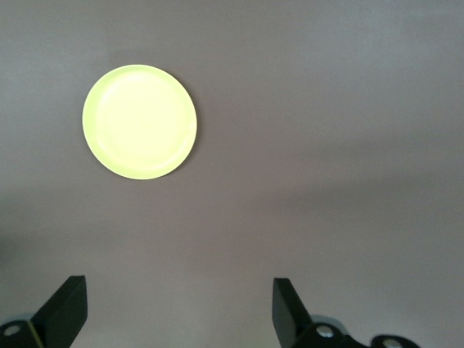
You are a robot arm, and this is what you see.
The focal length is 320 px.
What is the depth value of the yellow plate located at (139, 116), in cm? 51.7cm.
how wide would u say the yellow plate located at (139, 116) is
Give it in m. 0.184m.
